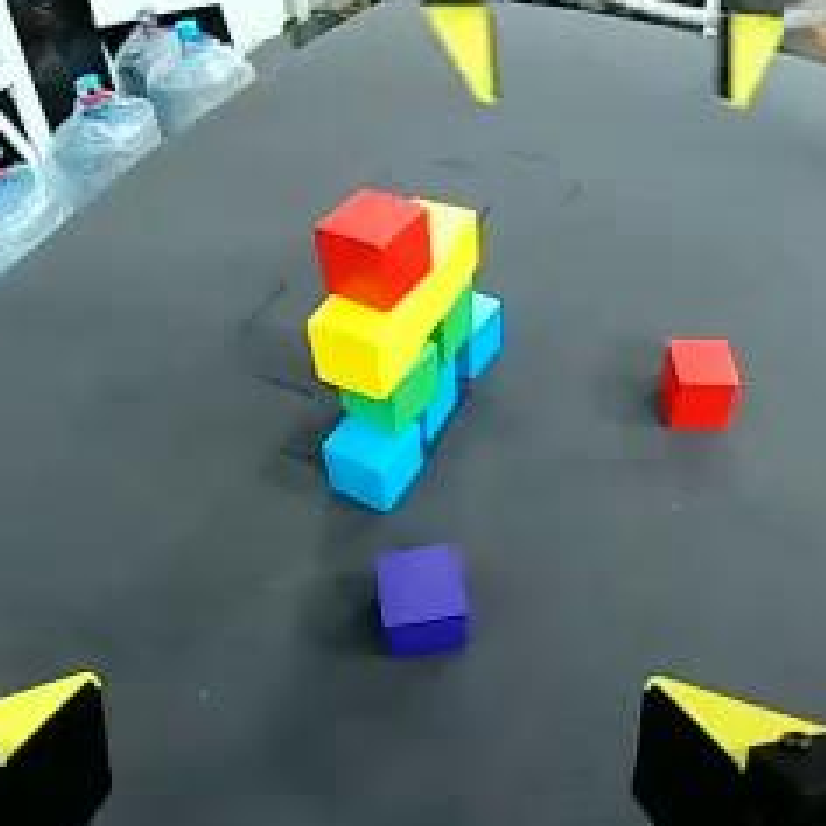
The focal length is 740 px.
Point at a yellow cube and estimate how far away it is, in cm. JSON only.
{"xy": [362, 348], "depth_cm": 26.3}
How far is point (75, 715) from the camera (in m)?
0.097
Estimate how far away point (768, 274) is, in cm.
39.6
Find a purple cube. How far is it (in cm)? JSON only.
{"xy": [418, 579], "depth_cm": 26.0}
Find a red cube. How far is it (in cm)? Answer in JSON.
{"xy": [372, 243], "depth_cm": 24.5}
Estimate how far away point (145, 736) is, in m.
0.255
